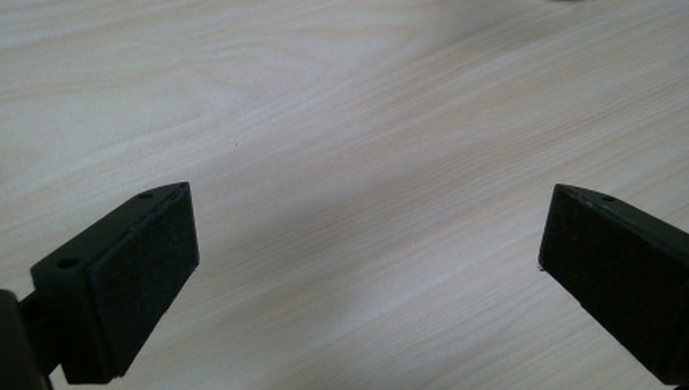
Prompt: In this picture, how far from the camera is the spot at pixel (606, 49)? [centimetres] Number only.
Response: 22.5

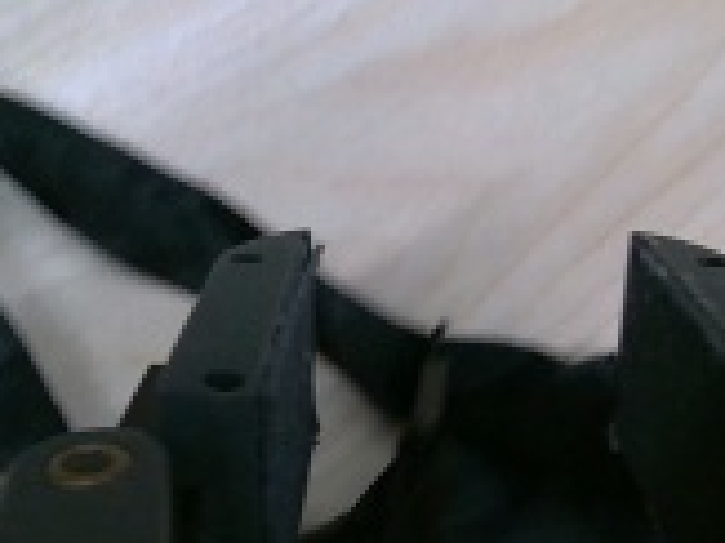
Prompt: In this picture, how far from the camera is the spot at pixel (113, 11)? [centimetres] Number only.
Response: 14.3

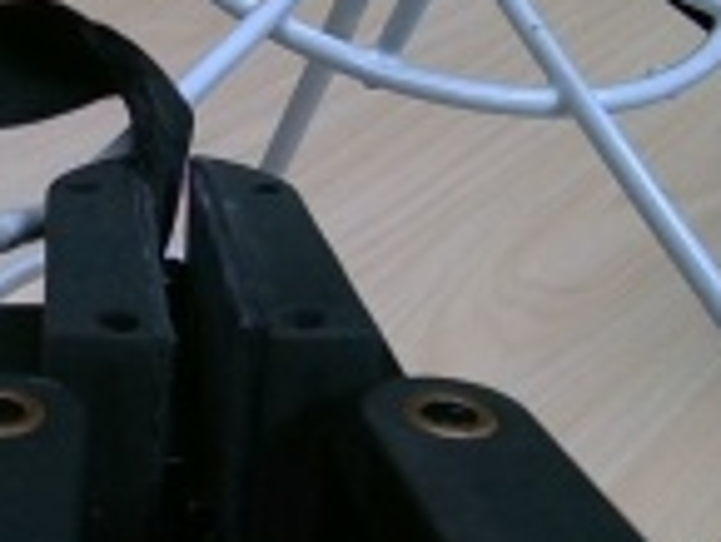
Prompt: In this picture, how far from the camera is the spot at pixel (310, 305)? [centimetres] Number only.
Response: 8.8

